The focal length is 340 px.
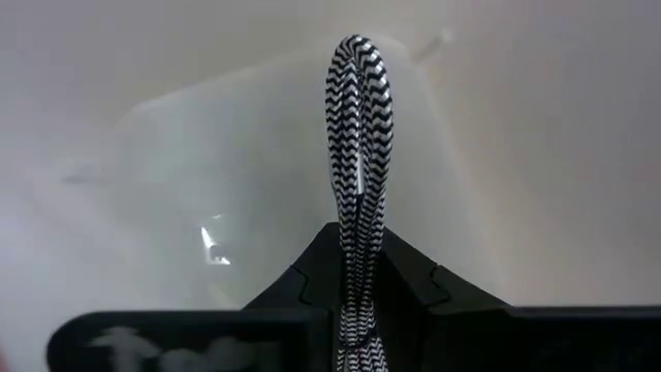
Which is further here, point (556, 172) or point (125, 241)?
point (556, 172)

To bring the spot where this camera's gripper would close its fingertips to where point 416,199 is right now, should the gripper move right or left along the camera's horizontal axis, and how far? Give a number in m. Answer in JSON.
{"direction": "right", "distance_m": 0.024}

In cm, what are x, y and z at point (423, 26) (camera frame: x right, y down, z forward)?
(3.8, -6.3, 13.5)

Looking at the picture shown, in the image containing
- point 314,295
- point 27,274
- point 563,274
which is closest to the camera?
point 314,295

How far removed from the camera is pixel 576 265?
0.464ft

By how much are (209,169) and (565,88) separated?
0.15 meters

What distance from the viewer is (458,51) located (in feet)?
0.45

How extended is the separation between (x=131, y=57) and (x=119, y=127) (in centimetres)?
2.5

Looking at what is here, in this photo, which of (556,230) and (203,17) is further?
(556,230)

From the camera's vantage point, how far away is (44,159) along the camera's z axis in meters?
0.11

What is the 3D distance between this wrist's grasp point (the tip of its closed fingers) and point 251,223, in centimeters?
4.0

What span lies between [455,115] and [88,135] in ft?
0.44

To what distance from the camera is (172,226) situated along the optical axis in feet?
0.38

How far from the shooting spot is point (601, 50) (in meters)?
0.15

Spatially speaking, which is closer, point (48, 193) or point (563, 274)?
point (48, 193)

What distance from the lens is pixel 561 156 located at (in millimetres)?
143

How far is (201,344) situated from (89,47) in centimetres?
12.1

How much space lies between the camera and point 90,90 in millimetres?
111

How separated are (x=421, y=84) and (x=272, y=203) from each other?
0.07m

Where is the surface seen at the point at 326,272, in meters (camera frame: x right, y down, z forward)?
(0.000, 0.019, 0.071)

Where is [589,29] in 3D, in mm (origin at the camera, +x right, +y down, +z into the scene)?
(118, -70, 150)

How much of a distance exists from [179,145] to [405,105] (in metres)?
0.09

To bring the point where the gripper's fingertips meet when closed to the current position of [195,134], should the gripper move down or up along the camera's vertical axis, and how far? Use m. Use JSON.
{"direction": "up", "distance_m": 0.036}

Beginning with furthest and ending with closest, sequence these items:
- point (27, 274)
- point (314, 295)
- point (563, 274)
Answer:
point (563, 274), point (27, 274), point (314, 295)

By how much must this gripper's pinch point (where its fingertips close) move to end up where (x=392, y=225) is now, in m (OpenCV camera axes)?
(0.014, -0.002, 0.020)

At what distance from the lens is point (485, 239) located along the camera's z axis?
136 millimetres

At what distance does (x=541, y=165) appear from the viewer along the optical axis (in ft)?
0.46
